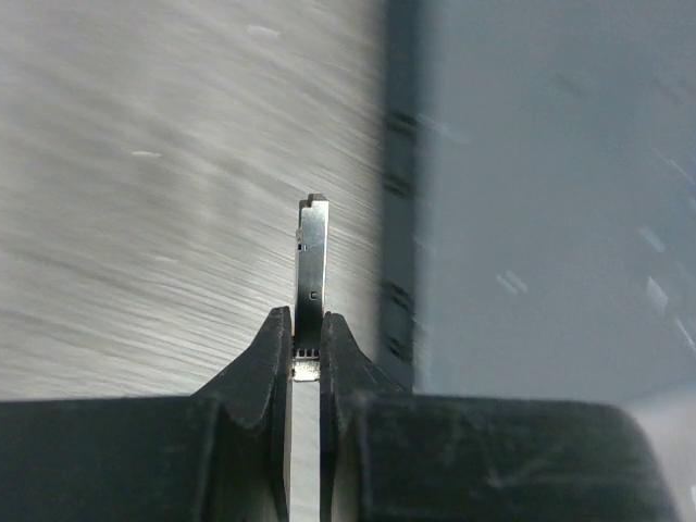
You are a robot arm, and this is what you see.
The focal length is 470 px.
pixel (45,166) distance from lens:
17.3 centimetres.
farther of pixel (35,210) and pixel (487,371):
Pixel (487,371).
pixel (313,169) depth estimate:
22.3 centimetres.
pixel (683,294) vs pixel (321,143) closest:
Pixel (321,143).
estimated depth of pixel (419,296):
21.3 centimetres.
range pixel (683,294) to pixel (321,143):
24.6 centimetres.
